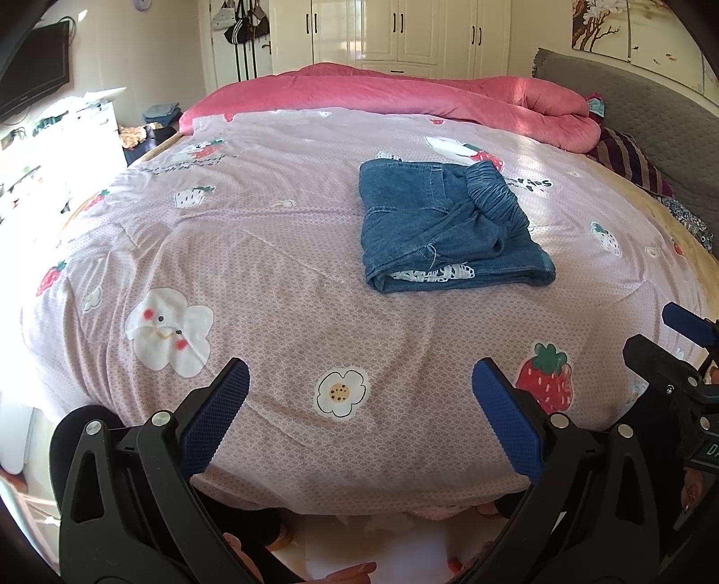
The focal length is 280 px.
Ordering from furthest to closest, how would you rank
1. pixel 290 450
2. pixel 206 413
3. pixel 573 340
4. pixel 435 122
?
pixel 435 122 > pixel 573 340 > pixel 290 450 > pixel 206 413

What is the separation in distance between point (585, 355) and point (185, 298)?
343mm

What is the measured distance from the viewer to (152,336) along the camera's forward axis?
175 mm

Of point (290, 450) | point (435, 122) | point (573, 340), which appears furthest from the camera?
point (435, 122)

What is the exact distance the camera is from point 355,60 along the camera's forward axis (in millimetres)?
1982

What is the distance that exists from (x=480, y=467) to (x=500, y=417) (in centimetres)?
9.8

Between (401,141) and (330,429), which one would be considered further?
(401,141)

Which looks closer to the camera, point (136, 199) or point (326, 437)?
point (326, 437)

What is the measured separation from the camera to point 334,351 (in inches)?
7.08

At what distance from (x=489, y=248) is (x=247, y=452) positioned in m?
0.222

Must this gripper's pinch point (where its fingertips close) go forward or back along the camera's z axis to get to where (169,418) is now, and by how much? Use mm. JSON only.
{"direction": "back", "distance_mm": 70}

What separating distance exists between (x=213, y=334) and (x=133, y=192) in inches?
16.33

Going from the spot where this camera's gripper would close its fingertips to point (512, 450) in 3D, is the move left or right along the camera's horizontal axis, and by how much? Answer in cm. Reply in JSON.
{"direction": "right", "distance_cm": 5.0}

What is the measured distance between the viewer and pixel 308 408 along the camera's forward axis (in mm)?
161

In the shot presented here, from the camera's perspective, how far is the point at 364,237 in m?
0.213

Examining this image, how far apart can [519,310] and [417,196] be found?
147 millimetres

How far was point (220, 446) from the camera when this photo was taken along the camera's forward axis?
14.3 centimetres

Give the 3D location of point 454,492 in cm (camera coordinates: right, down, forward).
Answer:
(6.6, 14.2, 14.3)

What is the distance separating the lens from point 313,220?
288 mm

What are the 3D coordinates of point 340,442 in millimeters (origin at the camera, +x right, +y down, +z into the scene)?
(-11, 96, 151)

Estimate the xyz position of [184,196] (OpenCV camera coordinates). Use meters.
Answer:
(-0.260, -0.133, 0.337)

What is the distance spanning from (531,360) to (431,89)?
2.596ft

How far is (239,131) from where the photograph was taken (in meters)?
0.582

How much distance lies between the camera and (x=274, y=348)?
18.1cm

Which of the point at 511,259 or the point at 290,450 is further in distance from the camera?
the point at 511,259

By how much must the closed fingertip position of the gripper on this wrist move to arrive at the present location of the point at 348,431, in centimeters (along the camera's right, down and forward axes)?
(-0.6, 5.4, 2.3)

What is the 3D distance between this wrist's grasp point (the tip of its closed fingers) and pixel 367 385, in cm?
4.5
